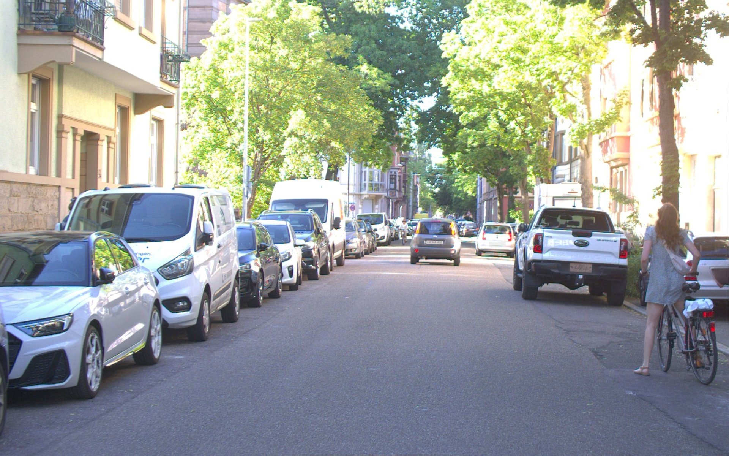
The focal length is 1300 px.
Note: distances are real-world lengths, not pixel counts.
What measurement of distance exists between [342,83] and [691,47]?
29.3m

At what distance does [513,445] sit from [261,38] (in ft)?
134

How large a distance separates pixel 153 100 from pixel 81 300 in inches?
827

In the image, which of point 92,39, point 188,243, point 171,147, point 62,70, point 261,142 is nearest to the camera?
point 188,243

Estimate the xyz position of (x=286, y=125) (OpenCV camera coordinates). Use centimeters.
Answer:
(-313, -400, 5356)

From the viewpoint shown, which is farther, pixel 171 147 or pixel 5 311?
pixel 171 147

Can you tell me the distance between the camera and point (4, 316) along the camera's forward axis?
904cm

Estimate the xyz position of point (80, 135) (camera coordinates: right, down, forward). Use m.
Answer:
(-5.59, -1.73, 25.82)

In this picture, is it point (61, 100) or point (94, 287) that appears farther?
point (61, 100)

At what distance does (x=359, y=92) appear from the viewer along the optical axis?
54274 mm

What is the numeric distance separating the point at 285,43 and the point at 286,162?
524cm

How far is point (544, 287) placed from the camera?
24.8 meters

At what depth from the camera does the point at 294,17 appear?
57.1 metres

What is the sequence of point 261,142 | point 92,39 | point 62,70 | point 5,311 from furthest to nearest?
point 261,142 > point 62,70 > point 92,39 > point 5,311

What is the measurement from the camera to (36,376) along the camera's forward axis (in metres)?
10.5

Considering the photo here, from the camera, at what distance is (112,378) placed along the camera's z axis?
11.5 meters

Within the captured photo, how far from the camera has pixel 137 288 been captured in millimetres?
12574

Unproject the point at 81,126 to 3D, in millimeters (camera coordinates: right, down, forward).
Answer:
(-5541, -1900, 25717)

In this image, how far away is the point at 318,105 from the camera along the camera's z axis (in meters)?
55.0

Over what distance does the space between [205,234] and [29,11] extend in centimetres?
828

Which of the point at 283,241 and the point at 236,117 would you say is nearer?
the point at 283,241

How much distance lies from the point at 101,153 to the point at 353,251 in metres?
14.1

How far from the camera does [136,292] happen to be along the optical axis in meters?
12.4
